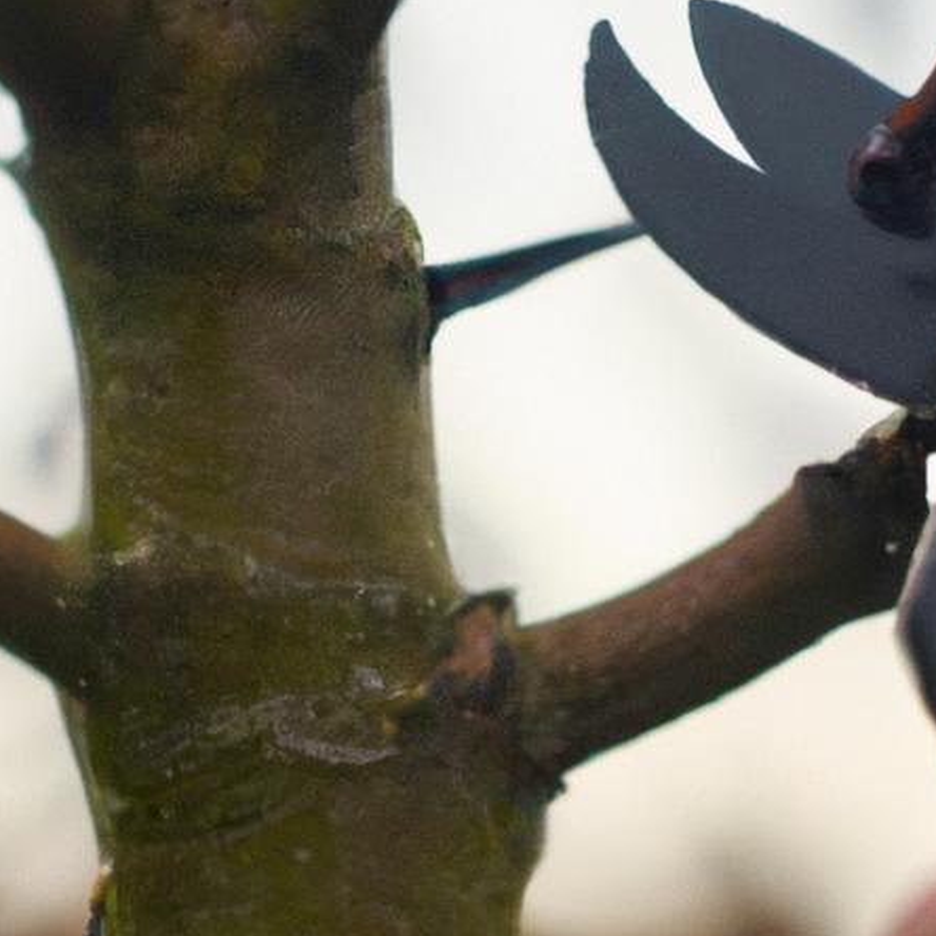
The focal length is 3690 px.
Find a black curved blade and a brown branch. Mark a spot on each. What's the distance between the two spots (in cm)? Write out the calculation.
Black curved blade: at (802, 209), depth ≈ 48.3 cm
Brown branch: at (728, 606), depth ≈ 48.7 cm
Gap across the image ≈ 5.3 cm
Depth gap = 48.7 - 48.3 = 0.4 cm
Total distance = √(gap across the image² + depth gap²) = √(5.3² + 0.4²) = 5.3 cm
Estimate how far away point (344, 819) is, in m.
0.481
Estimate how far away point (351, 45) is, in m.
0.492
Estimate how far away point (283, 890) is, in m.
0.478
